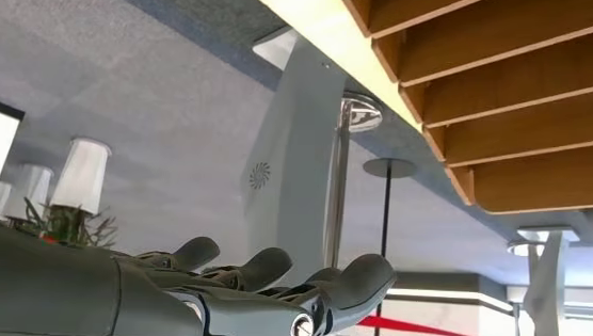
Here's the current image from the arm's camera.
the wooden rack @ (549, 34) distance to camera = 6.9 inches
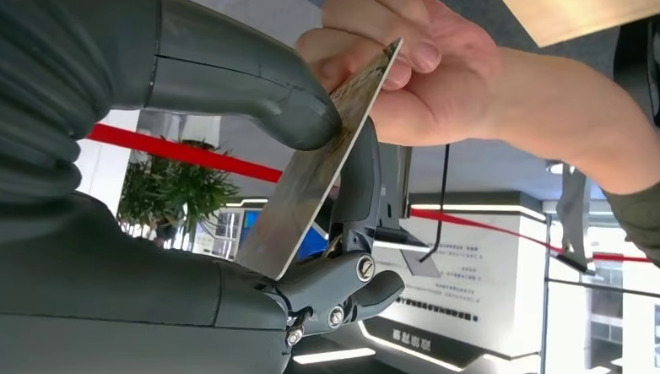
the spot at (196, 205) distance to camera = 113.1 inches
